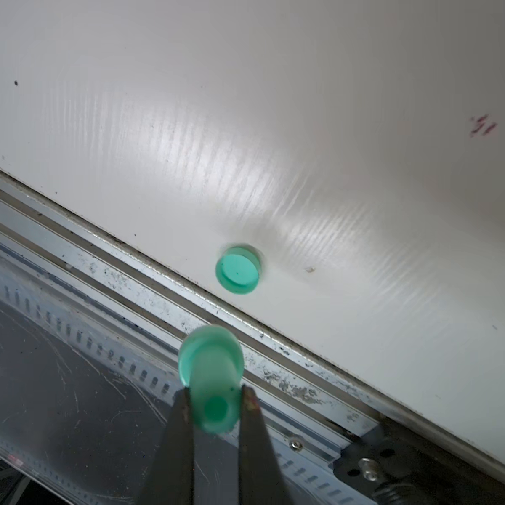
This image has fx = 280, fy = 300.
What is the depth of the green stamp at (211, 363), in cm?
10.4
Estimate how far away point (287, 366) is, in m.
0.193
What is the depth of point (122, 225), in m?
0.183
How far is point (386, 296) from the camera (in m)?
0.151
